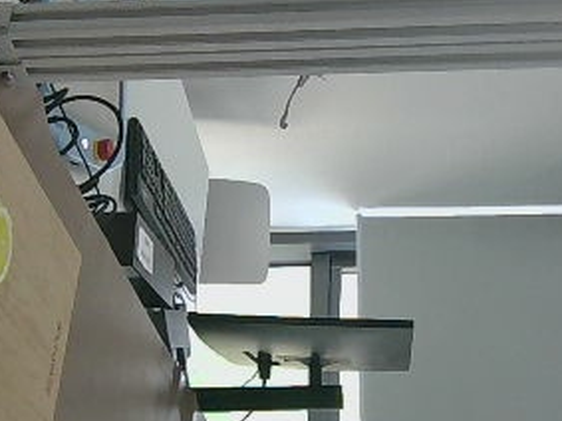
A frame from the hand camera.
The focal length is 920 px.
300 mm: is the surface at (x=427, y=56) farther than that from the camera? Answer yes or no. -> Yes.
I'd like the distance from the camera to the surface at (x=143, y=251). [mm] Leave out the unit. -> 1326
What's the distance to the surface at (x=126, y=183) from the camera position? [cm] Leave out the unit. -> 146.4
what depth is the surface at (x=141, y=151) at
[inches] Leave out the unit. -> 58.2
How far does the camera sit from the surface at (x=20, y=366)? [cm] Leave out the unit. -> 74.6
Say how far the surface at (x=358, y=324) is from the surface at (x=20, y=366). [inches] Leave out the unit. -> 25.0
